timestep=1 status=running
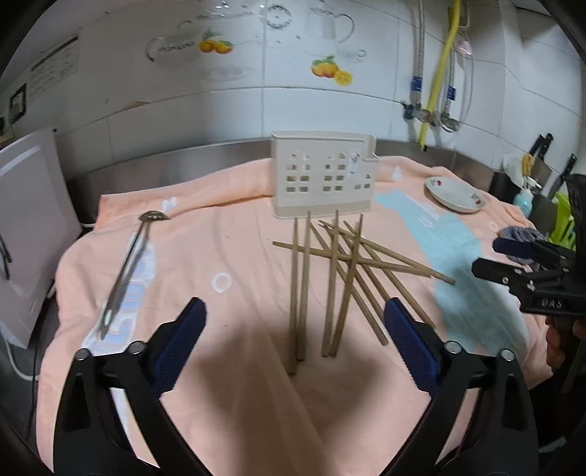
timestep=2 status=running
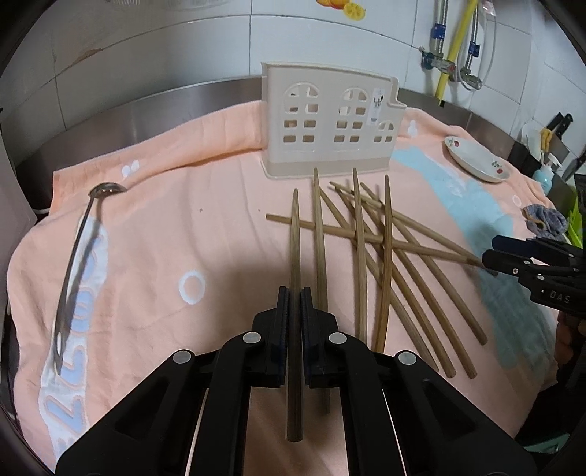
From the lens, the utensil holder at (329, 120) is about 23.2 centimeters away.
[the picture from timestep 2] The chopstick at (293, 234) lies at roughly 20.5 centimeters from the camera.
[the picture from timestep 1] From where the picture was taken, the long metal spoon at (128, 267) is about 26.5 centimeters away.
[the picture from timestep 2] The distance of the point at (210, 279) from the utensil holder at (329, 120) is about 20.8 centimeters.
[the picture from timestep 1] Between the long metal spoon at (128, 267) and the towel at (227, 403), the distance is 24.2 centimeters.
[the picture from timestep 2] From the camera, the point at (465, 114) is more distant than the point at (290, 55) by 16.9 centimeters.
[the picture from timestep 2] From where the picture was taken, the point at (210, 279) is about 16.9 centimeters away.
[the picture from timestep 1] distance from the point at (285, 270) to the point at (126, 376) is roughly 24.2 centimeters
